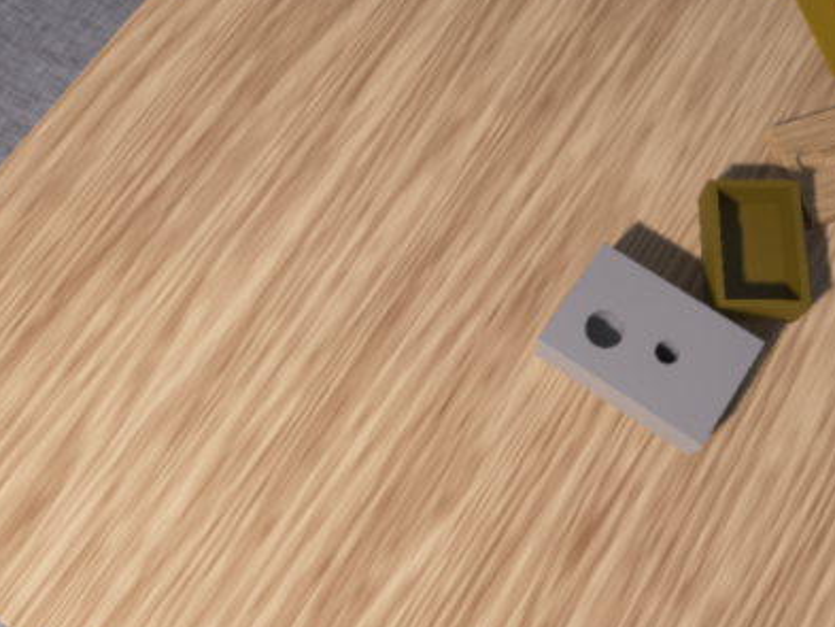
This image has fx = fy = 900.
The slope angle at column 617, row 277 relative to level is 0 degrees.
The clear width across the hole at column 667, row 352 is 1.4 cm.
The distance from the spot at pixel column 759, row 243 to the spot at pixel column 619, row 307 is 11.5 cm.
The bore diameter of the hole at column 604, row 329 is 2.3 cm.
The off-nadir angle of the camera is 17 degrees.
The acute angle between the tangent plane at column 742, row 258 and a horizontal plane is 0 degrees.
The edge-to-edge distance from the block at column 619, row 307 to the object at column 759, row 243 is 0.5 cm.
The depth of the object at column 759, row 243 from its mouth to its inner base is 2.7 cm.
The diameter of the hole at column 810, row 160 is 1.8 cm.
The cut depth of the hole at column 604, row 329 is 2.1 cm.
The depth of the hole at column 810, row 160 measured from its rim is 0.4 cm.
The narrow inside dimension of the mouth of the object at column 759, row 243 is 4.6 cm.
